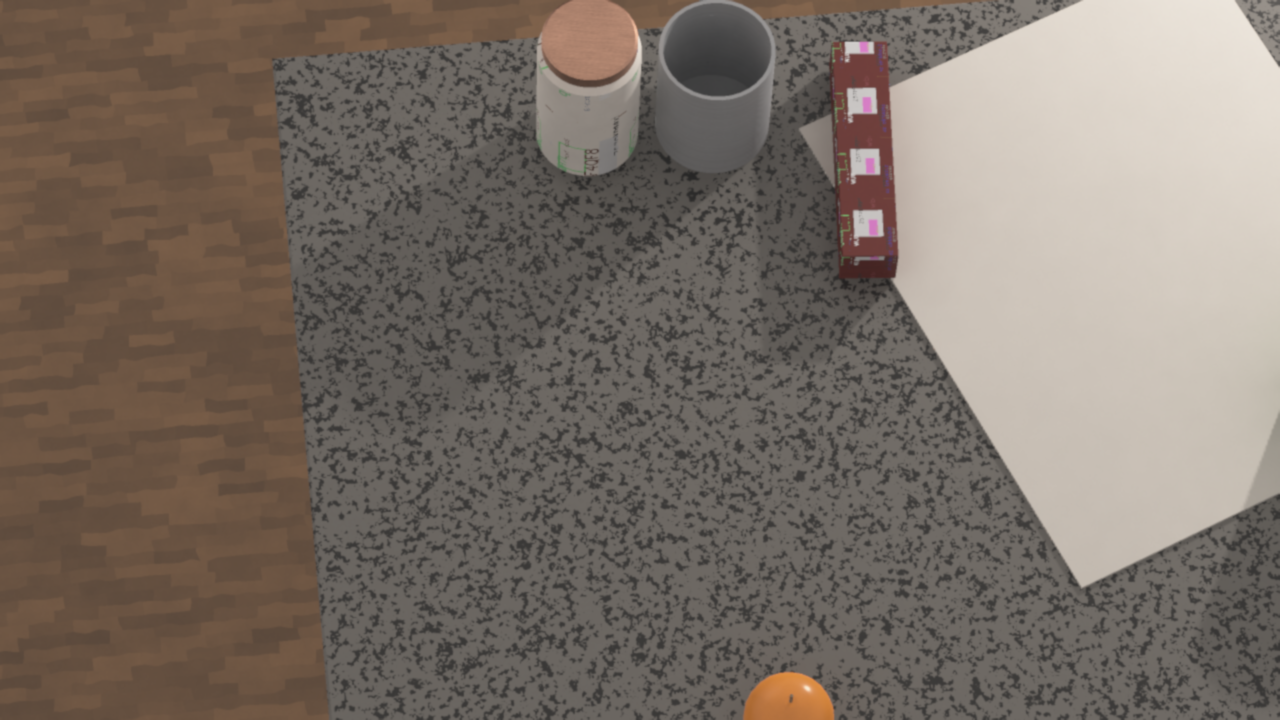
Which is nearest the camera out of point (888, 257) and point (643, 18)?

point (888, 257)

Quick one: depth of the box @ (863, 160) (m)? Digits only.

3.85

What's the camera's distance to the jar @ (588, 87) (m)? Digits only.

3.76

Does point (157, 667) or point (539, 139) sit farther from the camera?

point (157, 667)

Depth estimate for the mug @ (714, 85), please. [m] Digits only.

3.91

